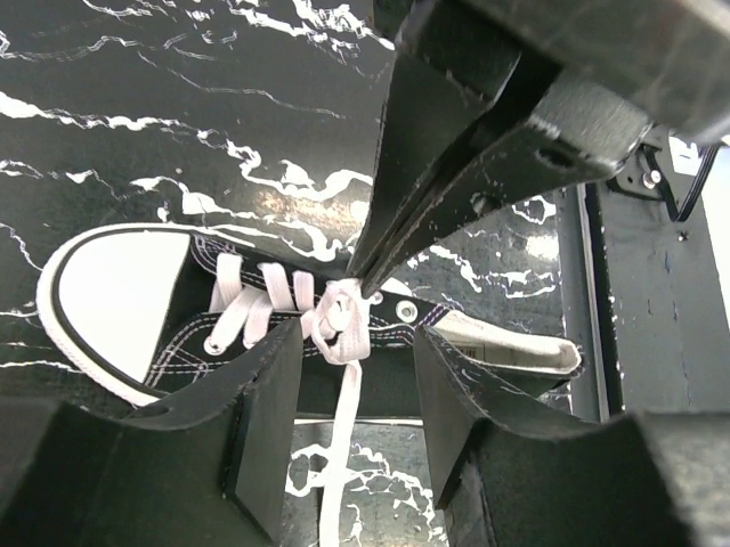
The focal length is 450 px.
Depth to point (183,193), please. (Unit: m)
0.254 meters
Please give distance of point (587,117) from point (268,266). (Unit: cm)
14.8 centimeters
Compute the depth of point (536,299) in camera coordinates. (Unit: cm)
31.3 centimeters
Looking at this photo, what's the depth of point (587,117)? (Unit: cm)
8.2 centimeters
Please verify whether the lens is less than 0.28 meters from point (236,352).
yes
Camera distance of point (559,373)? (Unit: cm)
22.1 centimeters
